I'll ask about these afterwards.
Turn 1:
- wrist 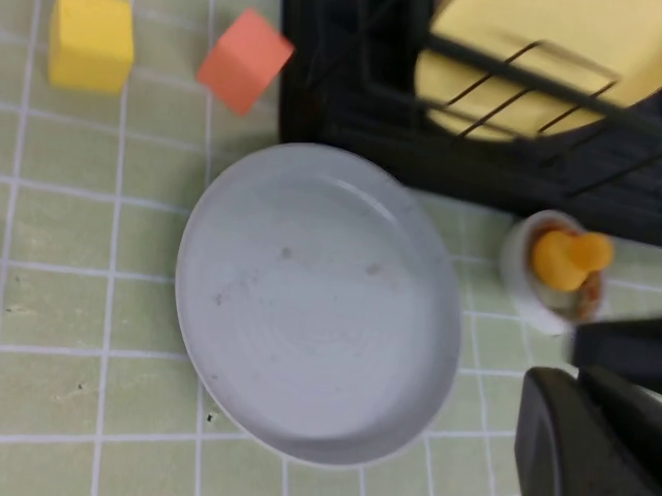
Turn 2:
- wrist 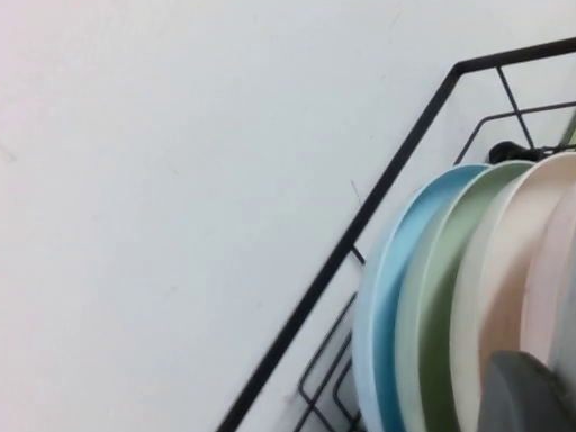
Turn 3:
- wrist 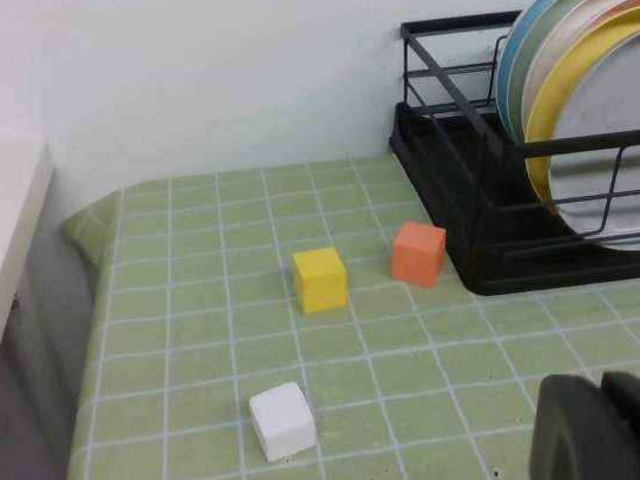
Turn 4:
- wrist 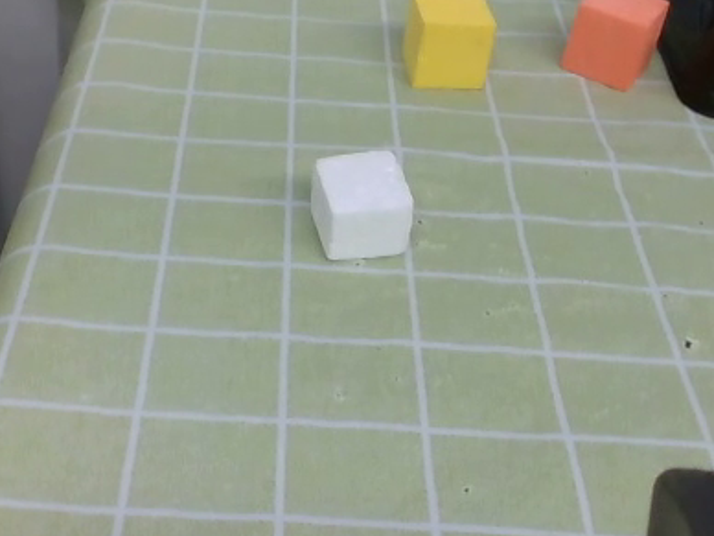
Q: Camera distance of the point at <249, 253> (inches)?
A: Depth: 18.0 inches.
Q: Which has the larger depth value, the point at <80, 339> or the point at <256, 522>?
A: The point at <80, 339> is the more distant one.
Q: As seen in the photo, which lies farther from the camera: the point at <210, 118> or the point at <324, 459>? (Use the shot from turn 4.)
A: The point at <210, 118> is more distant.
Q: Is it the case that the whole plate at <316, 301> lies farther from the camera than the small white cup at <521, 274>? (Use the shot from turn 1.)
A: nope
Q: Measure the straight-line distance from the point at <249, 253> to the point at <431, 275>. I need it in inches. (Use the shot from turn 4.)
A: Somewhere around 3.0 inches.
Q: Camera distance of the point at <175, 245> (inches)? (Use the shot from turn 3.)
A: Close to 27.3 inches.
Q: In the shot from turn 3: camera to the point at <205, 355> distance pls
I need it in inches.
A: Close to 21.9 inches.
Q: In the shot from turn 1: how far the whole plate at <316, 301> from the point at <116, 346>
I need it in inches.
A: I get 4.9 inches.
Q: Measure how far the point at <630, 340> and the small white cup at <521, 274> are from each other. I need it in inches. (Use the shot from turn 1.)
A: The distance is about 6.3 inches.
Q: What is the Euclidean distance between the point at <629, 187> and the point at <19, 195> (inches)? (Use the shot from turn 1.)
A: I get 19.2 inches.
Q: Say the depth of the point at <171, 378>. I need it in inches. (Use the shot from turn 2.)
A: 14.7 inches or so.
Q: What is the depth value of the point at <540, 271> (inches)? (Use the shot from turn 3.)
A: Approximately 23.3 inches.
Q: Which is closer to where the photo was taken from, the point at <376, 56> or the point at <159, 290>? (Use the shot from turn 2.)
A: The closer one is the point at <159, 290>.
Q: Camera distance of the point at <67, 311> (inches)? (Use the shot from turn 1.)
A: It's roughly 12.7 inches from the lens.
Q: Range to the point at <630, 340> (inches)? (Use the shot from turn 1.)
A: Approximately 12.1 inches.
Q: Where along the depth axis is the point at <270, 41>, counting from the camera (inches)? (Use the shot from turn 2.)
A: I'd say 16.0 inches.
